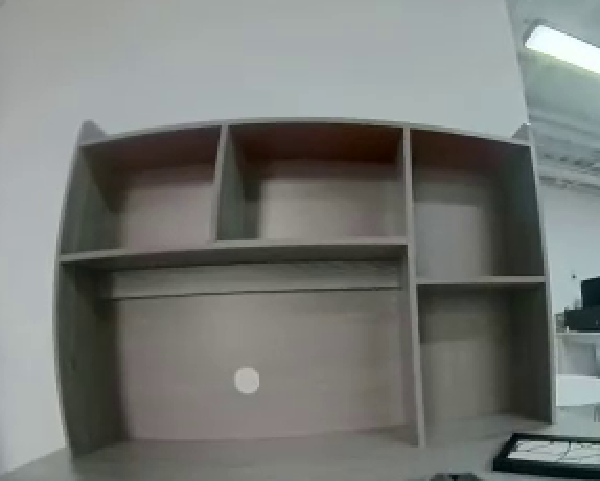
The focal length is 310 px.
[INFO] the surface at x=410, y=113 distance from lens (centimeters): 69.9
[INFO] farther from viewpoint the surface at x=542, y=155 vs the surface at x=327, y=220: surface at x=542, y=155
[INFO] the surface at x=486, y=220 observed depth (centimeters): 60.8
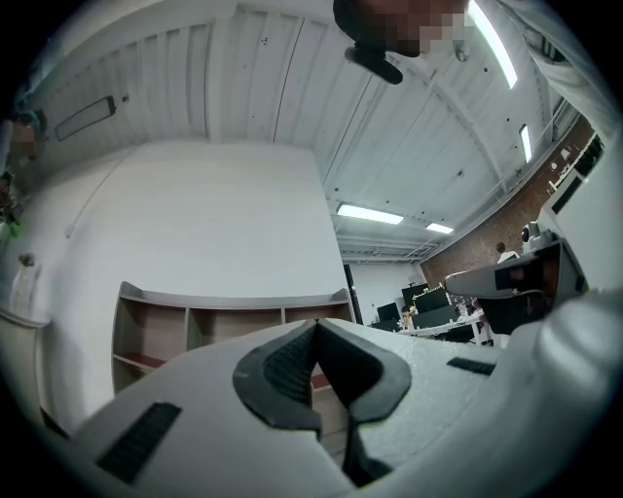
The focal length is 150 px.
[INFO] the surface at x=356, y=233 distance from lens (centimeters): 308.9
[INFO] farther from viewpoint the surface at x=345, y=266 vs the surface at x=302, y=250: surface at x=345, y=266
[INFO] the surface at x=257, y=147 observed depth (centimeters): 121.3
